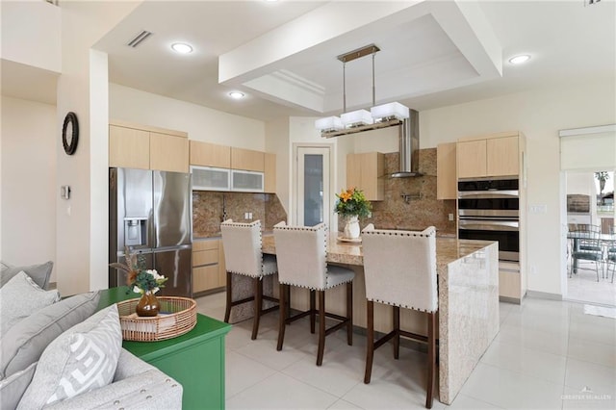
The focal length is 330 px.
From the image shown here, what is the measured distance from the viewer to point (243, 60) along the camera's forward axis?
3236 mm

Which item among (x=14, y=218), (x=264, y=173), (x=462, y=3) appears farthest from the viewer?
(x=264, y=173)

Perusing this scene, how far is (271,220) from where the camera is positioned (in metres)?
5.95

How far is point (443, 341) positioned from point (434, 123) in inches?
158

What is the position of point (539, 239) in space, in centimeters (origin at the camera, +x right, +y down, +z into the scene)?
(316, 47, 453)

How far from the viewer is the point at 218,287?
4.82 meters

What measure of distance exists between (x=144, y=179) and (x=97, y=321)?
9.41 feet

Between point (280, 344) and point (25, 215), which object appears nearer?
point (280, 344)

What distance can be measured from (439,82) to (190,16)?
268 cm

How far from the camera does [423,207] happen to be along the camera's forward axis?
5422 millimetres

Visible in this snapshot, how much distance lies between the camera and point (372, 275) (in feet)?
7.72

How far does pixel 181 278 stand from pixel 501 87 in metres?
4.82

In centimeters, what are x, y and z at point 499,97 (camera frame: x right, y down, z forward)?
(273, -153, 475)

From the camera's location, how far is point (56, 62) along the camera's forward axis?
354 cm

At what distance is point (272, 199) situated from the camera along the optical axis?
5.98m

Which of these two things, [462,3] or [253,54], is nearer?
[462,3]

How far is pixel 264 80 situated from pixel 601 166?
4.29 meters

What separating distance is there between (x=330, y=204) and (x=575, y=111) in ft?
11.7

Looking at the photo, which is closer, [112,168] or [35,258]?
[112,168]

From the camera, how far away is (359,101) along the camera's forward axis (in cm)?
450

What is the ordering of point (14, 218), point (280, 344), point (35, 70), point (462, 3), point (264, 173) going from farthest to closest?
point (264, 173) > point (14, 218) > point (35, 70) > point (280, 344) > point (462, 3)

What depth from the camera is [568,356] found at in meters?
2.77

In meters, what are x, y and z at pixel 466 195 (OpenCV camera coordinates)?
(2.17, -0.13, 4.55)
